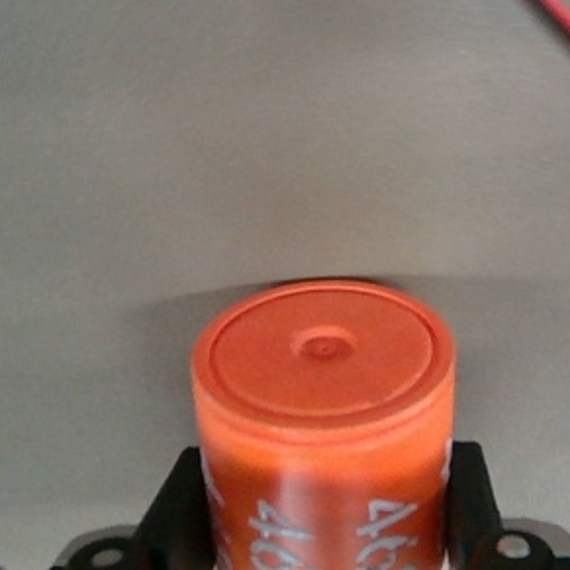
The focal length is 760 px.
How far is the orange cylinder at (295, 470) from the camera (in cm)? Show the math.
Physical size ≈ 4.2 cm
Edge pixels: (206, 470), (447, 470)
Size in pixels = 447 − 206 = 241 px
Depth = focal length × physical size / size in pixels = 760 × 4.2 / 241 = 13.2 cm
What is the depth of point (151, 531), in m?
0.12
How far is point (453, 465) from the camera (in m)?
0.15
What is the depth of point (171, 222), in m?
0.15
